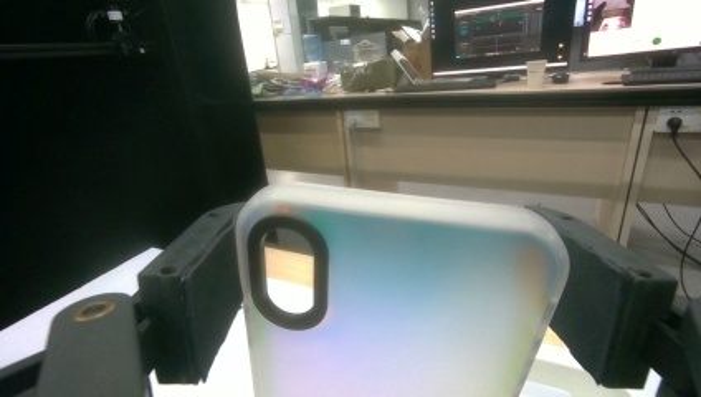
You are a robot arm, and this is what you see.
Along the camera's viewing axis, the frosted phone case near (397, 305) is eight centimetres out.
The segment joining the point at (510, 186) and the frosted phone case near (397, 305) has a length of one hundred sixty-four centimetres.
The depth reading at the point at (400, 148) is one hundred sixty-nine centimetres.
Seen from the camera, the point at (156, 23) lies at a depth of one hundred thirty-three centimetres.
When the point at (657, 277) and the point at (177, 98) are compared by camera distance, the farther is the point at (177, 98).
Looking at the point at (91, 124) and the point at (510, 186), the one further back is the point at (510, 186).
